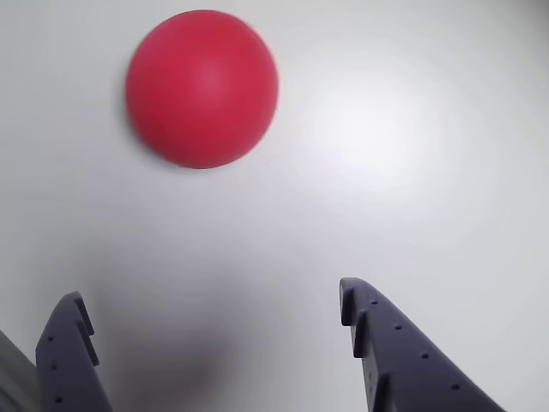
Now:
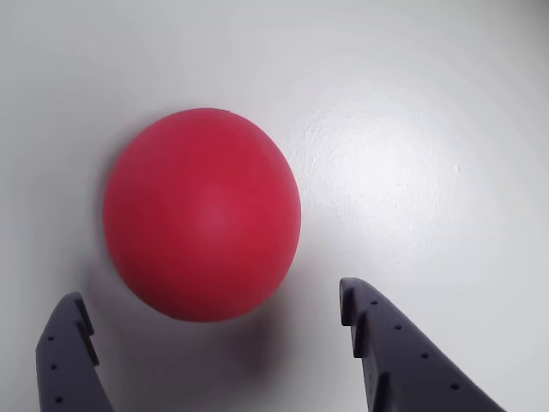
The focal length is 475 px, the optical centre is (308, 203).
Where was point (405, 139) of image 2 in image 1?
[366, 52]
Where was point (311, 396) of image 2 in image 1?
[295, 271]
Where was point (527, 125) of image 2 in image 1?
[471, 43]
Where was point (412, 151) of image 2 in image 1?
[372, 61]
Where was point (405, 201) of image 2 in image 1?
[367, 100]
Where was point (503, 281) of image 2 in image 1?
[458, 170]
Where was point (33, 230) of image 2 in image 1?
[60, 141]
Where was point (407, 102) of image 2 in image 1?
[367, 25]
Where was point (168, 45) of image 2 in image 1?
out of view
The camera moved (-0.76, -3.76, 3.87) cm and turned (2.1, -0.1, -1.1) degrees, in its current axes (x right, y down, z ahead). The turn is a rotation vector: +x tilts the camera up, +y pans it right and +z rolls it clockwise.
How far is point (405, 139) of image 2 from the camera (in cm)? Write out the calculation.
Match in image 1: (366, 52)
Lens distortion: too large to triangulate
Depth: about 17.0 cm
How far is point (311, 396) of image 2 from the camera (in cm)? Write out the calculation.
Match in image 1: (295, 271)
Lens distortion: too large to triangulate
Depth: about 17.1 cm
